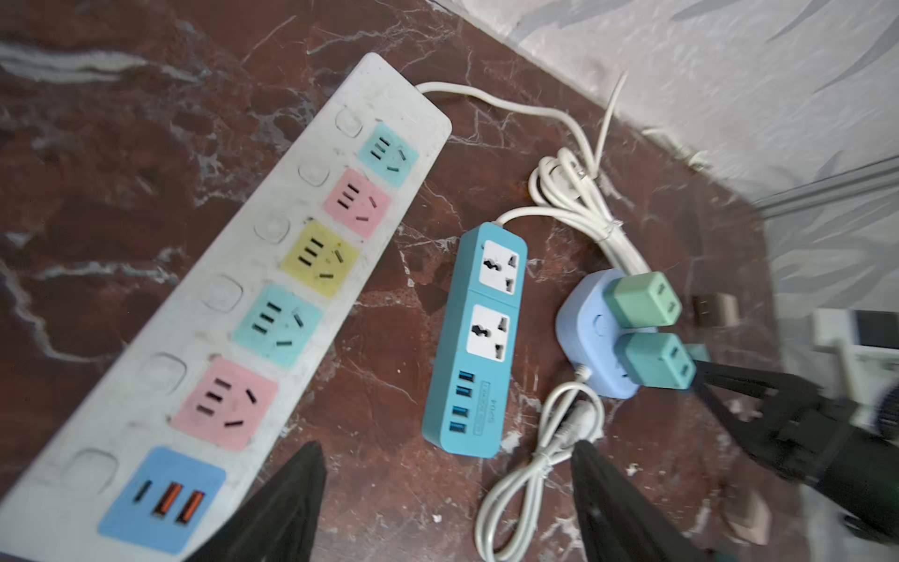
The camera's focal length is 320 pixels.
Farther from the gripper's fingertips: the teal plug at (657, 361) or the white power strip at (136, 385)? -> The teal plug
Looking at the picture, would you say the white power strip at (136, 385) is left or right of the blue power strip at (475, 348)? -> Left
If the blue power strip at (475, 348) is the reference, is the white power strip at (136, 385) closer to the camera or farther away? -> Closer
